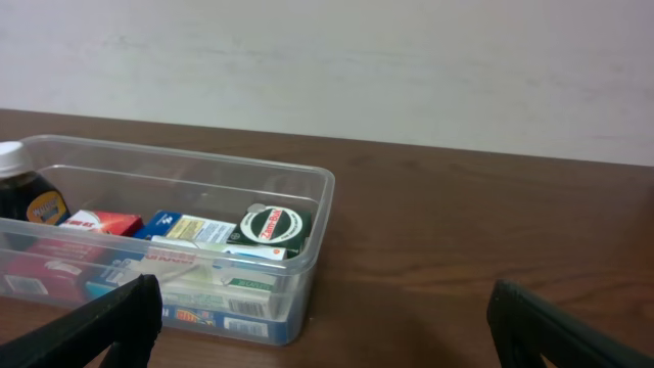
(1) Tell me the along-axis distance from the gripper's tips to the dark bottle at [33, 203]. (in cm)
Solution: about 18.3 centimetres
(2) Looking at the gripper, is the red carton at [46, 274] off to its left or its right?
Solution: left
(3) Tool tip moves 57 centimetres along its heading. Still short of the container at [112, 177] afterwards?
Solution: no
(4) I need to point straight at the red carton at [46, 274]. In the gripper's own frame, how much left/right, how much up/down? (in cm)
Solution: 22.3 centimetres left; 10.5 centimetres down
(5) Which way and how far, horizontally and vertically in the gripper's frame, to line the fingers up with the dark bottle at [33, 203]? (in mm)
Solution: 259 millimetres left; 67 millimetres down
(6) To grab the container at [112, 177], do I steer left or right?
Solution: left
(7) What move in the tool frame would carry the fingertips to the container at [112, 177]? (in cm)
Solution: 22.9 centimetres left; 7.0 centimetres down; 25.0 centimetres forward
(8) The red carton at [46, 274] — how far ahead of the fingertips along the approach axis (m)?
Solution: about 0.135 metres
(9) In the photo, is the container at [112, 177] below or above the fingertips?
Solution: above
